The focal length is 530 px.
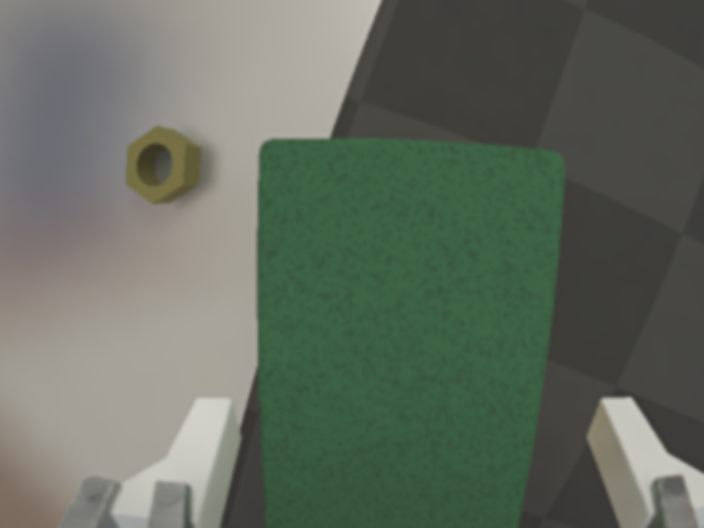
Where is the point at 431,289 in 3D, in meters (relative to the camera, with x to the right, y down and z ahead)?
(0.016, 0.005, 0.102)

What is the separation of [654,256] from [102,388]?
17.7 centimetres

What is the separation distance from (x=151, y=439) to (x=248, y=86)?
117 mm

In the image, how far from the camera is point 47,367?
6.59 inches

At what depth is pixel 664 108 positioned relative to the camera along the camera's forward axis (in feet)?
0.397

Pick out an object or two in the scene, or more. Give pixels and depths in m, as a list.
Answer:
- nut (147, 160): 0.145 m
- sponge (402, 339): 0.104 m

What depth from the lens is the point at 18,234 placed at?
0.163 metres

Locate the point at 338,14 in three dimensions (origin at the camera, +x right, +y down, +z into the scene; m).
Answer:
(-0.004, -0.069, 0.136)

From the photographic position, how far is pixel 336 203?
0.339 feet

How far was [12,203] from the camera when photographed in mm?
162

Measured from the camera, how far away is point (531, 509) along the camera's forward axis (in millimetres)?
140

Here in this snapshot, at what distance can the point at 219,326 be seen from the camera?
0.500 feet

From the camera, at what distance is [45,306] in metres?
0.164
